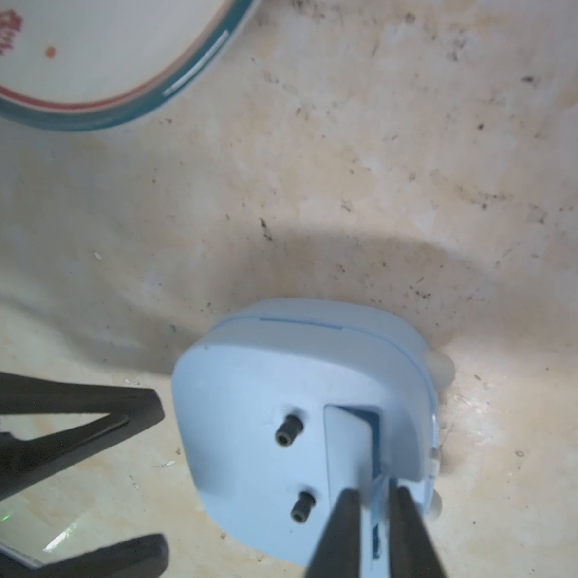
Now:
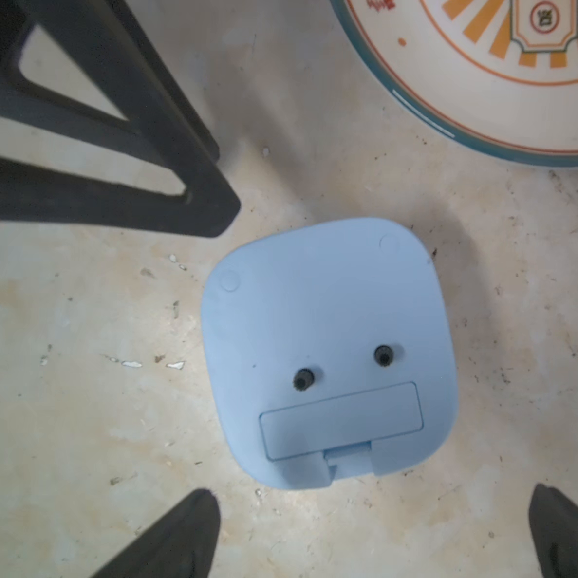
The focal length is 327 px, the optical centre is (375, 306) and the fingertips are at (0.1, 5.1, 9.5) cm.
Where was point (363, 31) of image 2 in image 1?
[24, 100]
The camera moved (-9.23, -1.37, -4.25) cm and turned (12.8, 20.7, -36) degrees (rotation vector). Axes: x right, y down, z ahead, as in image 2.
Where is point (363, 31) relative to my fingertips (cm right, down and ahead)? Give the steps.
Same point in image 1: (24, 100)
Lens distortion: small
With the camera's turn undone = (24, 100) rotated by (-12.8, -20.7, 36) degrees = (34, -110)
Disparity in x = 34 - 363 = -329 px
Pixels from centre = 34 - 375 = -341 px
Depth = (focal length · move right - pixels from centre · move ahead) / disparity = (327 · (-9.23) - (-341) · (-4.25)) / (-329) = (-3018.21 - 1449.25) / (-329) = -4467.46 / (-329) = 13.6 cm
Right of the camera ≈ -0.5 cm
Down from the camera ≈ -10.7 cm
From the fingertips = (right, down, depth) - fingertips = (-0.5, -10.7, 13.6) - (0.1, 5.1, 9.5) = (-0.6, -15.8, 4.1) cm
Between the fingers? no
